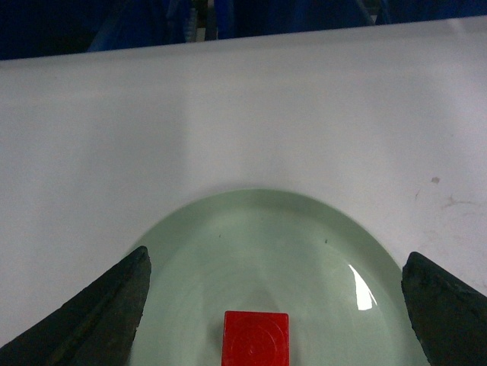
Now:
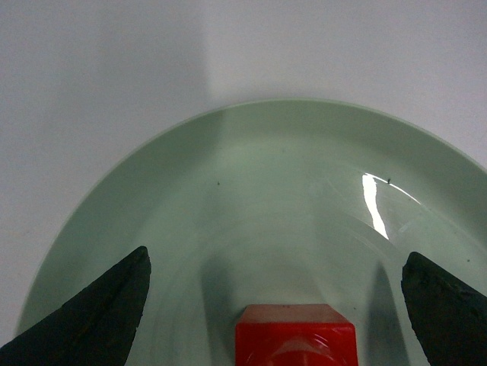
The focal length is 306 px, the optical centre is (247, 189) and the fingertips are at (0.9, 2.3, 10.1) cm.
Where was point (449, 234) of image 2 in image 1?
[360, 277]
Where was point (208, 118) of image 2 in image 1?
[214, 197]
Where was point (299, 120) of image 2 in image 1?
[271, 201]
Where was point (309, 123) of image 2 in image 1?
[277, 203]
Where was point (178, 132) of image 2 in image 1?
[195, 204]
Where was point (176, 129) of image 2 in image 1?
[195, 202]
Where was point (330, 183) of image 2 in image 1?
[289, 240]
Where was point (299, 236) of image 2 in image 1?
[268, 273]
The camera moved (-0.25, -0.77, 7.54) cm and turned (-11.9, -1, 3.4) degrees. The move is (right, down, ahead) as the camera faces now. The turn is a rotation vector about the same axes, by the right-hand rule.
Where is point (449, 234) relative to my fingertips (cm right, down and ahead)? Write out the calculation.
In image 1: (360, 277)
Lens distortion: small
With the camera's turn undone = (360, 277) rotated by (11.9, 1, -3.4) degrees = (365, 205)
Shift in x = 365 - 449 = -84 px
Pixels from centre = 365 - 247 = 118 px
Depth = (focal length * move right - pixels from centre * move ahead) / shift = (306 * (-0.25) - 118 * 7.54) / (-84) = (-76.5 - 889.72) / (-84) = -966.22 / (-84) = 11.5 cm
Right of the camera = (x - centre x) * depth / focal length = (449 - 247) * 11.5 / 306 = 7.6 cm
Down from the camera = (y - centre y) * depth / focal length = (234 - 189) * 11.5 / 306 = 1.7 cm
Offset = (right, down, depth) - fingertips = (7.6, 1.7, 11.5) - (0.9, 2.3, 10.1) = (6.7, -0.6, 1.4) cm
Between the fingers? no
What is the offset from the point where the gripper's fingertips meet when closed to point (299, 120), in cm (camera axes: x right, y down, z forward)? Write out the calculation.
In image 1: (271, 201)
Lens distortion: small
With the camera's turn undone = (271, 201) rotated by (11.9, 1, -3.4) degrees = (276, 135)
Shift in x = 276 - 299 = -23 px
Pixels from centre = 276 - 247 = 29 px
Depth = (focal length * move right - pixels from centre * move ahead) / shift = (306 * (-0.25) - 29 * 7.54) / (-23) = (-76.5 - 218.66) / (-23) = -295.16 / (-23) = 12.8 cm
Right of the camera = (x - centre x) * depth / focal length = (299 - 247) * 12.8 / 306 = 2.2 cm
Down from the camera = (y - centre y) * depth / focal length = (120 - 189) * 12.8 / 306 = -2.9 cm
Offset = (right, down, depth) - fingertips = (2.2, -2.9, 12.8) - (0.9, 2.3, 10.1) = (1.3, -5.2, 2.7) cm
Between the fingers? no
